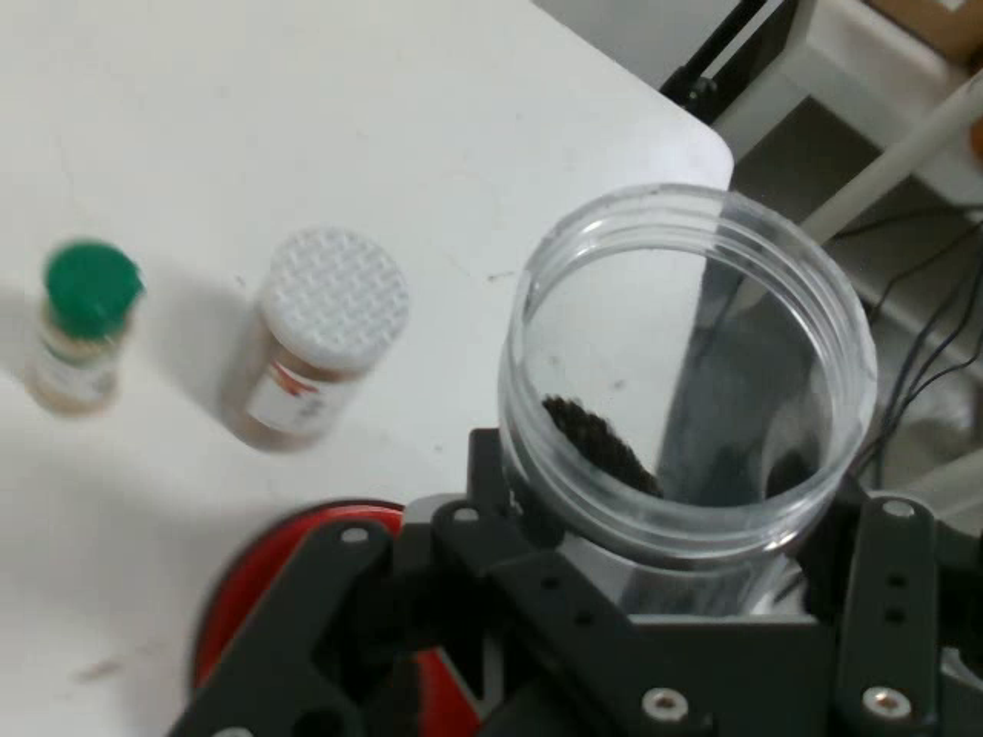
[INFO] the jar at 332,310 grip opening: 56 millimeters.
